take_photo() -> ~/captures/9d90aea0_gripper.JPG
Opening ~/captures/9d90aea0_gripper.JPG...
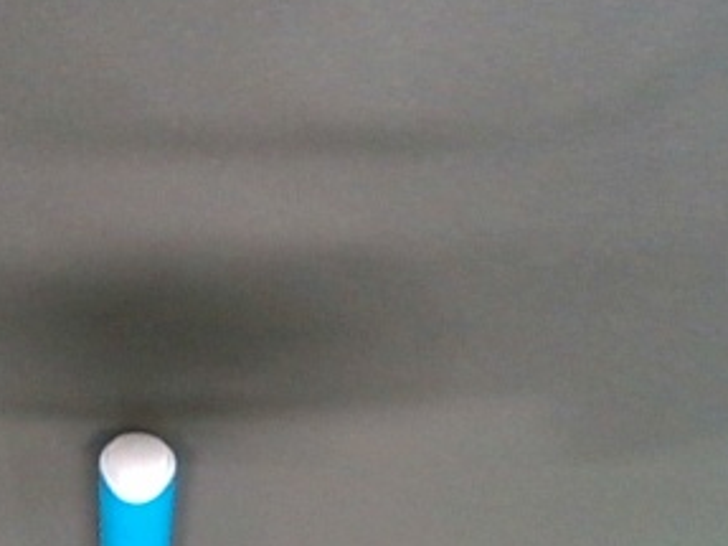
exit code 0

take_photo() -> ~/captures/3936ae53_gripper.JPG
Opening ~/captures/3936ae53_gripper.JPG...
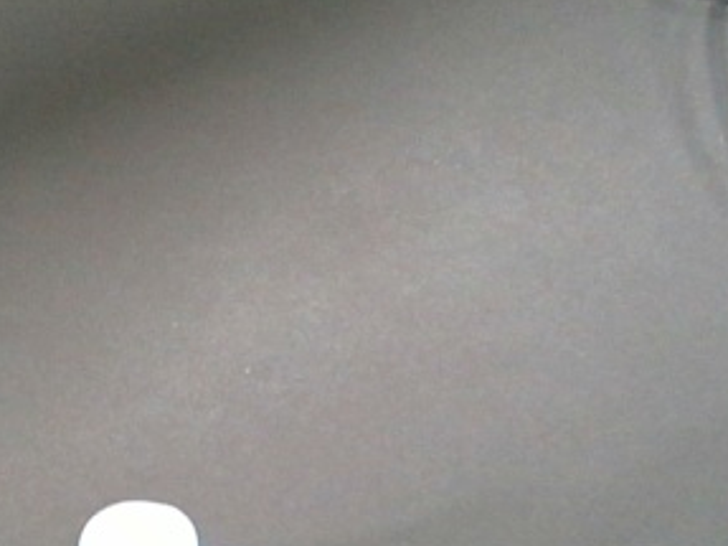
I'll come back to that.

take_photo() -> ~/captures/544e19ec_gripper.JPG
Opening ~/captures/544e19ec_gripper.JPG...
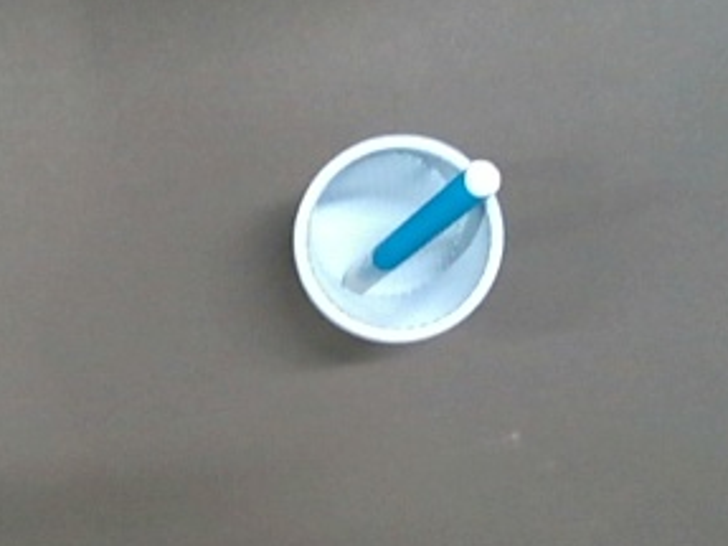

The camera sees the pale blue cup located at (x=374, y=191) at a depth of fifty-two centimetres.
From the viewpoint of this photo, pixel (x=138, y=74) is fifty-two centimetres away.
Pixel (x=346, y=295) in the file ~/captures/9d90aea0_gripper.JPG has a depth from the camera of seventeen centimetres.
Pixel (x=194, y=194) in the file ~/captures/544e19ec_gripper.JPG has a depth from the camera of fifty-three centimetres.
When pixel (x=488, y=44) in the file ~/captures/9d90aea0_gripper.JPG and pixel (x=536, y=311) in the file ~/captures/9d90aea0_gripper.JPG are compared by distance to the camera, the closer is pixel (x=488, y=44) in the file ~/captures/9d90aea0_gripper.JPG.
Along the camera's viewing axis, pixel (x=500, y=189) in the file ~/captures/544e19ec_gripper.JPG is fifty-four centimetres out.
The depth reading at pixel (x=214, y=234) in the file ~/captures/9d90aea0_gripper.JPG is sixteen centimetres.
